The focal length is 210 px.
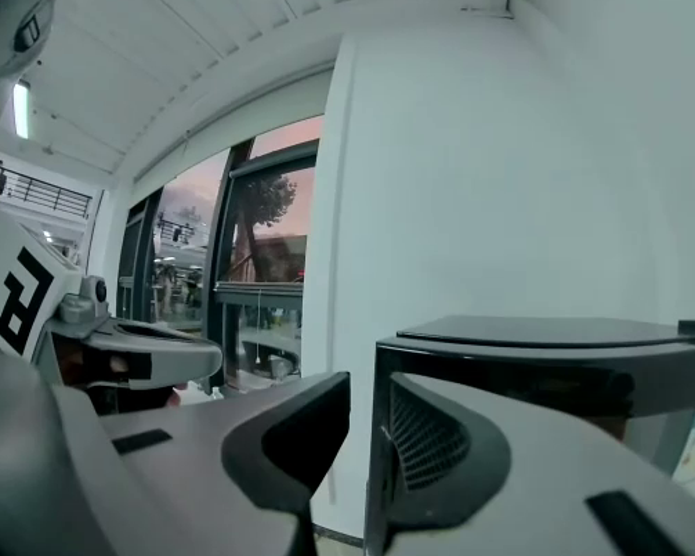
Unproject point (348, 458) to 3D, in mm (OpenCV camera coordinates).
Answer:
(-10, 589, 562)

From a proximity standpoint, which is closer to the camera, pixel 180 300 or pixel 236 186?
pixel 236 186

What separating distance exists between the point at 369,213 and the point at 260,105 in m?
1.386

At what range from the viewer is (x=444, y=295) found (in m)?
0.501

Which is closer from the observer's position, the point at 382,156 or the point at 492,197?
the point at 492,197

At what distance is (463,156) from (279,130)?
1.164 metres

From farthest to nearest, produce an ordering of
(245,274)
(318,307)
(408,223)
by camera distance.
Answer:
(245,274)
(318,307)
(408,223)

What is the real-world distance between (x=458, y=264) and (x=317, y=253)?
0.418m

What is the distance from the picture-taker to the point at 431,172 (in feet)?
1.780

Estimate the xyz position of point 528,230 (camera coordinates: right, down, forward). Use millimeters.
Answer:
(469, -125, 420)

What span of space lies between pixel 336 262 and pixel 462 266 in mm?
365

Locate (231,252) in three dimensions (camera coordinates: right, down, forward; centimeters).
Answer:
(-74.1, -15.9, 125.7)

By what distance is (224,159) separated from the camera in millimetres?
1357

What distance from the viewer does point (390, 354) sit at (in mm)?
144

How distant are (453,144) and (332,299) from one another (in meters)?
0.610

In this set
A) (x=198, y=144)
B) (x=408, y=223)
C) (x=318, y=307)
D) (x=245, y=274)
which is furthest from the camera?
(x=198, y=144)

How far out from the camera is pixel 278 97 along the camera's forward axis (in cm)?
114.2

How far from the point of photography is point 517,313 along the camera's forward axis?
0.418m

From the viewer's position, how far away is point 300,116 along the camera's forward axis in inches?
40.48

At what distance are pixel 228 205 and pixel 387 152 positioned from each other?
3.716ft

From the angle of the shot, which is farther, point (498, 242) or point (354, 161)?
point (354, 161)

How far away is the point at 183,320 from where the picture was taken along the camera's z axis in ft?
4.864

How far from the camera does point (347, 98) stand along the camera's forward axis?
69.6 cm
